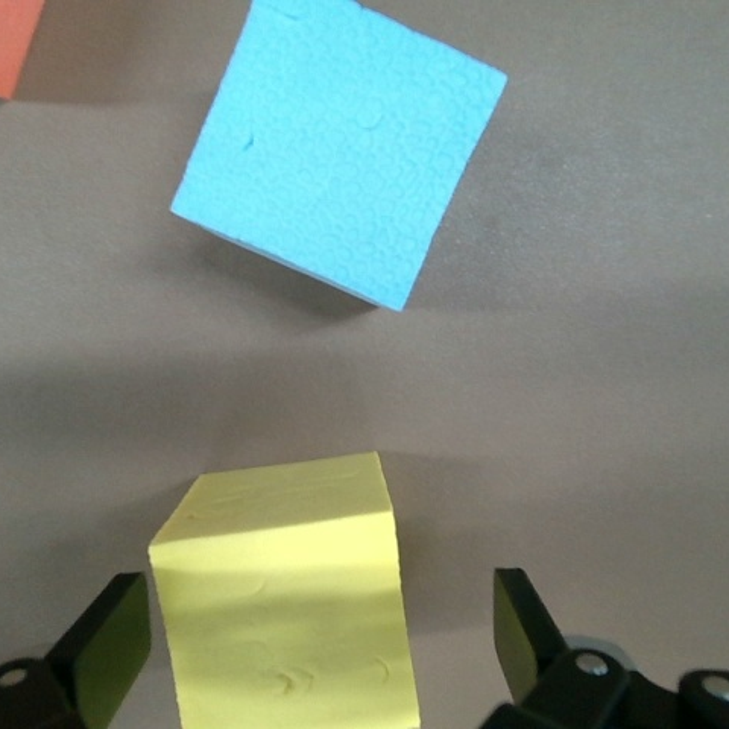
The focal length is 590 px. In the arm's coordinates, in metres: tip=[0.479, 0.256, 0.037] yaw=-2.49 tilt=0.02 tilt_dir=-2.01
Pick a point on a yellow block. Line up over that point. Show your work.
Yellow block: at (284, 609)
Spot straight below the gripper: (321, 580)
Gap right in the image ≈ -0.008 m
Gap up in the image ≈ 0.003 m
Image right, in the arm's axes = (cos(yaw), sin(yaw)) = (cos(-2.49), sin(-2.49)) = (-0.795, -0.606)
Image up, in the arm's axes = (-sin(yaw), cos(yaw)) = (0.606, -0.795)
Move = gap right × image right + gap up × image up = -0.008 × (-0.795, -0.606) + 0.003 × (0.606, -0.795) = (0.008, 0.002) m
Goal = tip + move = (0.479, 0.256) + (0.008, 0.002) = (0.487, 0.258) m
Length of the move = √(0.008² + 0.002²) = 0.008 m
Lined up already (within 0.02 m)? 0.008 < 0.02, so yes
